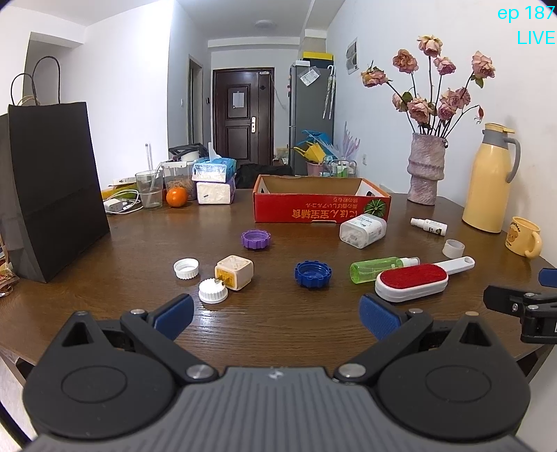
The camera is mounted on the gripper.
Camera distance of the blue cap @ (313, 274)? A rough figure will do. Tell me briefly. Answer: Looks like 16 inches.
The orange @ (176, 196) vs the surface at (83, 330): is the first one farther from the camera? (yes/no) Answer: Yes.
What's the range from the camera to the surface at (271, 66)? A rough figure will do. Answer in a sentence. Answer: It's 166 inches away.
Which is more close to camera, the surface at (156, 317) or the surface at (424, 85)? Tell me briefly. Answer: The surface at (156, 317), it seems.
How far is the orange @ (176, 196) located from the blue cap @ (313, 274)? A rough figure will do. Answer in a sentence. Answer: They're about 19 inches apart.
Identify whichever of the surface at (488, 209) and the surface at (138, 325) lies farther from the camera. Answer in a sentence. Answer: The surface at (488, 209) sits farther back.
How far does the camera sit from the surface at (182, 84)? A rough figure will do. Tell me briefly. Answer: 117 inches from the camera.
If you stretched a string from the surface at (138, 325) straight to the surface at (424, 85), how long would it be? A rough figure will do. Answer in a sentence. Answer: The distance is about 61 inches.
